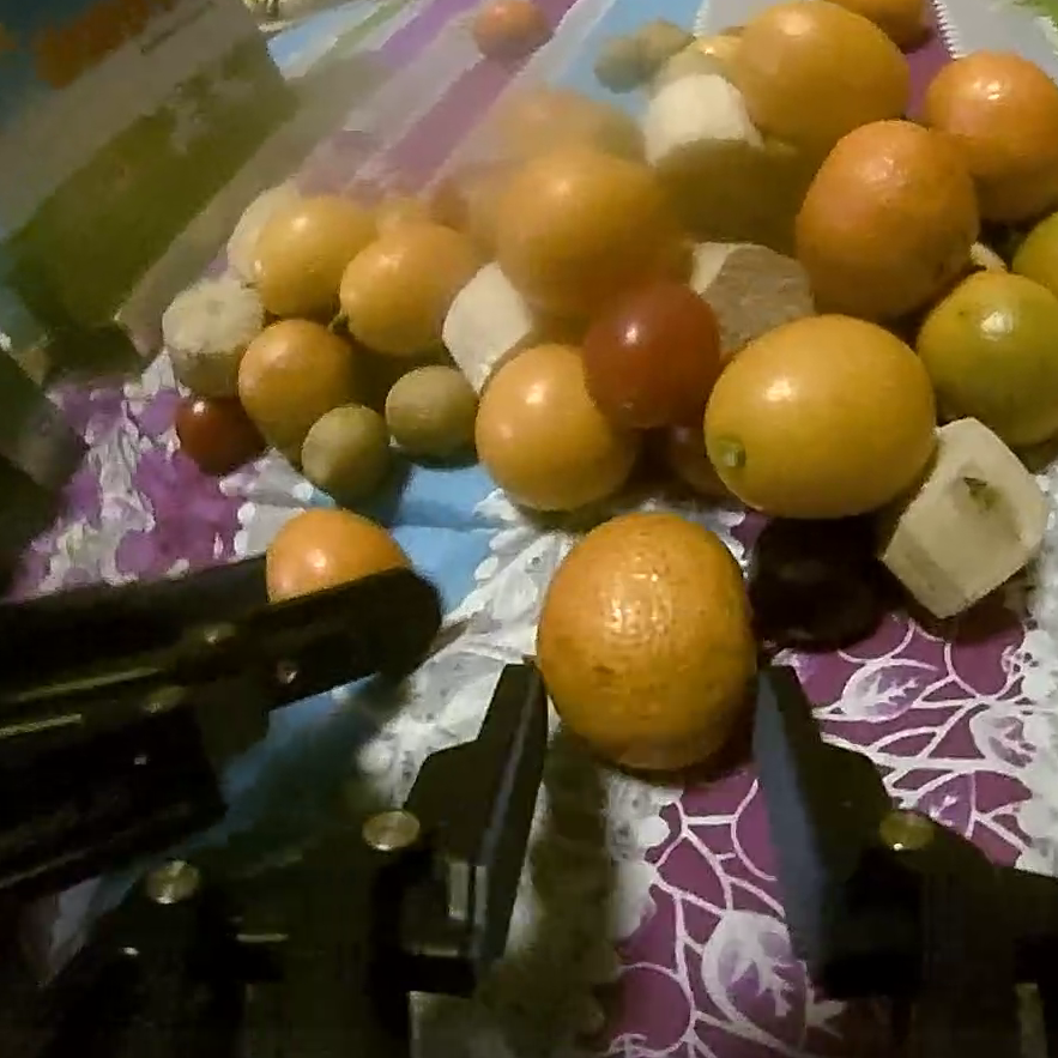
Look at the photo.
The estimated width of the tan round fruit at pixel x=646, y=644 is 35 mm.
In reality, the tomato at pixel x=652, y=346 is 25 mm wide.
The range from the camera to the tan round fruit at pixel x=646, y=644 is 111 mm.
In this image, the depth of the tomato at pixel x=652, y=346 is roughly 129 mm.
